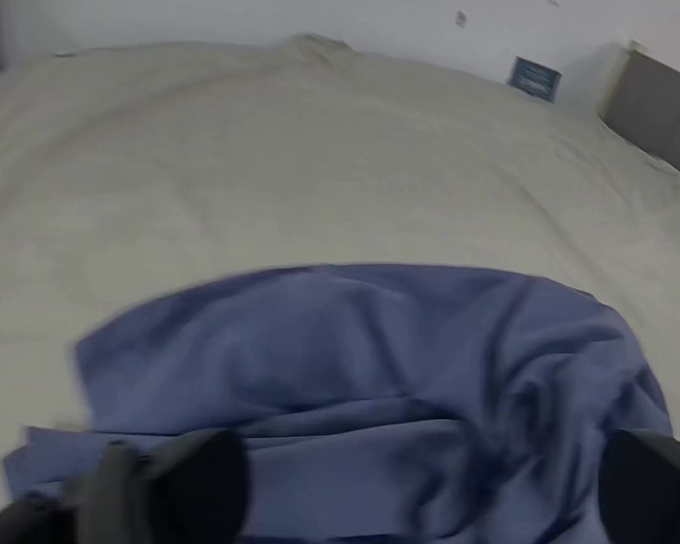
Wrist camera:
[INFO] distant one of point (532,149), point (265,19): point (265,19)
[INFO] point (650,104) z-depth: 684 mm
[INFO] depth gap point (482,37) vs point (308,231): 525 mm
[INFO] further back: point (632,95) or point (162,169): point (632,95)
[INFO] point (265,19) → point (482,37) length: 639 mm
